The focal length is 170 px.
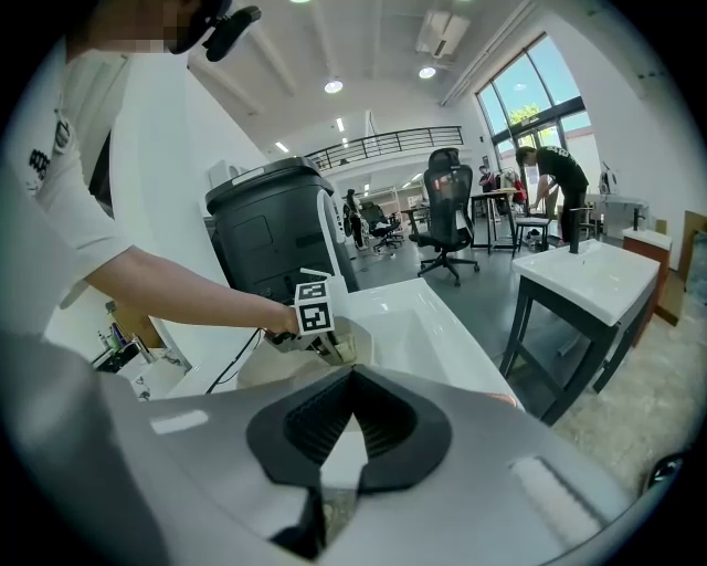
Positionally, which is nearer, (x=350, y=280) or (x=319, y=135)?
(x=350, y=280)

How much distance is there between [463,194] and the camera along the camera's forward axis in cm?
111.6

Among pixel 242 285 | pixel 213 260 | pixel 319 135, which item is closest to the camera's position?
pixel 213 260

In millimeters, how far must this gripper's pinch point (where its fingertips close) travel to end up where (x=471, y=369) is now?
225

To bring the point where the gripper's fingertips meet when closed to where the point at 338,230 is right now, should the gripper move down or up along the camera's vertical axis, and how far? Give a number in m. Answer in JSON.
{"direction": "up", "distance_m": 0.244}

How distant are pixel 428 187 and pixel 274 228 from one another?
1.191 meters

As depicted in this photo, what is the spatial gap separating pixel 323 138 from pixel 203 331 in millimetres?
6216

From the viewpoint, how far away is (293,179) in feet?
1.848

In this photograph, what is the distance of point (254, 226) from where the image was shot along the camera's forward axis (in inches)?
22.66

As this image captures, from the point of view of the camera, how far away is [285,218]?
0.595m

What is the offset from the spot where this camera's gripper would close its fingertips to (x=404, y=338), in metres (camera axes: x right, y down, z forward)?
(0.130, 0.077, 0.271)

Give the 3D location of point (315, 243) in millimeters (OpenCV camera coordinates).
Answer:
(-153, -163, 649)

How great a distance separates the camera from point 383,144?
4466 millimetres

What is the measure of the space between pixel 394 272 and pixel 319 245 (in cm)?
158.9

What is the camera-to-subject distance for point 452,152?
3.127 feet

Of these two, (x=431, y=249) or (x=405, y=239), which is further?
(x=405, y=239)

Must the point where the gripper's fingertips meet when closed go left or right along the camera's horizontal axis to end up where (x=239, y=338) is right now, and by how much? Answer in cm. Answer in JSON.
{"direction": "left", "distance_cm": 37.0}

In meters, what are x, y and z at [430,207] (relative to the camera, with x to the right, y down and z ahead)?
(0.649, -0.653, 1.263)

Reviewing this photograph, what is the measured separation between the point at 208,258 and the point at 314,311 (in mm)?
546

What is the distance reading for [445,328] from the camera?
0.995 feet

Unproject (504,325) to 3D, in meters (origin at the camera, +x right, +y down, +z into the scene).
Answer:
(0.929, 0.253, 0.805)

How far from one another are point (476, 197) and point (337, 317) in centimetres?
227.2

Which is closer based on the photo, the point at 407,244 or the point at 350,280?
the point at 350,280

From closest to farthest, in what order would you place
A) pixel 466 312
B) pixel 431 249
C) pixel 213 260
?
1. pixel 213 260
2. pixel 466 312
3. pixel 431 249

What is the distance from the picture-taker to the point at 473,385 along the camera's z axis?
0.605ft

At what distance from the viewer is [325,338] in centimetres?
32.8

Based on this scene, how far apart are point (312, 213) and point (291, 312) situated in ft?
1.510
